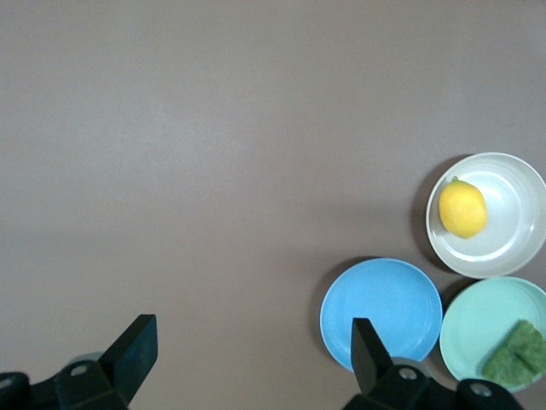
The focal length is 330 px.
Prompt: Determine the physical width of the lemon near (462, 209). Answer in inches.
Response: 2.8 inches or so.

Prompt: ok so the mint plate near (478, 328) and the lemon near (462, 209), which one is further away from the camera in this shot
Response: The mint plate is further away.

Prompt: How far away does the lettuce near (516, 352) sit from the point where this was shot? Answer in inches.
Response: The lettuce near (516, 352) sits about 21.4 inches away.

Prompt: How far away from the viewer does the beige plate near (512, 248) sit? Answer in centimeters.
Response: The beige plate near (512, 248) sits about 53.1 centimeters away.

